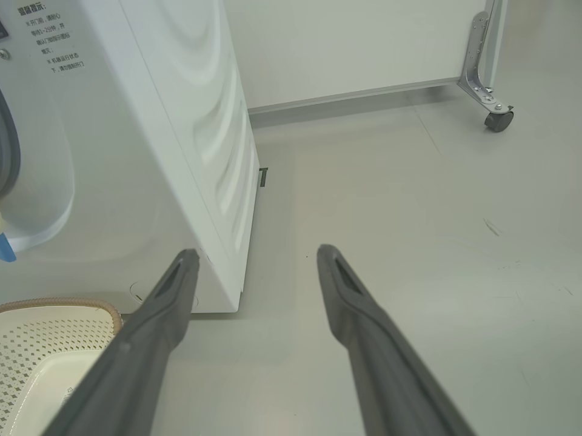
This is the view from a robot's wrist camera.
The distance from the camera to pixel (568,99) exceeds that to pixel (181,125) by 503 mm.
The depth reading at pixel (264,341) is 485 mm.
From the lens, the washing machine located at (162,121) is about 278 mm away.
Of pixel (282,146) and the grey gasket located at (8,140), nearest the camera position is the grey gasket located at (8,140).
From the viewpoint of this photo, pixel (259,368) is 456 mm away.
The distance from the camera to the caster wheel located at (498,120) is 754 mm.
